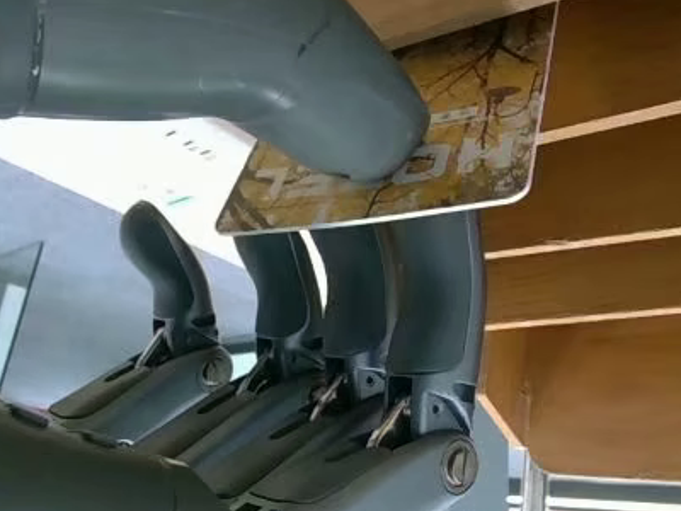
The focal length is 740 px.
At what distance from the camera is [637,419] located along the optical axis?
0.196 m

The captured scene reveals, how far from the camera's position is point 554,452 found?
0.208 metres

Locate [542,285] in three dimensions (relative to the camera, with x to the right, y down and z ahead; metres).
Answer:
(0.050, 0.007, 0.177)

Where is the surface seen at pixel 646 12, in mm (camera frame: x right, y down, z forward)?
(57, -45, 133)

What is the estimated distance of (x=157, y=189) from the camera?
339 millimetres

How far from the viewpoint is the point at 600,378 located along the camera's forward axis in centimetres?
20.8

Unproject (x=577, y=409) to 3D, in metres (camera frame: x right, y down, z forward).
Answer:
(0.070, 0.045, 0.209)

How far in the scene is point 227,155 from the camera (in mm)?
305

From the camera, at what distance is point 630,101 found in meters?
0.126

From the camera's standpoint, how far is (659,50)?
0.418 ft

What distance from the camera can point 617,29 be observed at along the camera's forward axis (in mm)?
136

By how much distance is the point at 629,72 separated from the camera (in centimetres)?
13.0
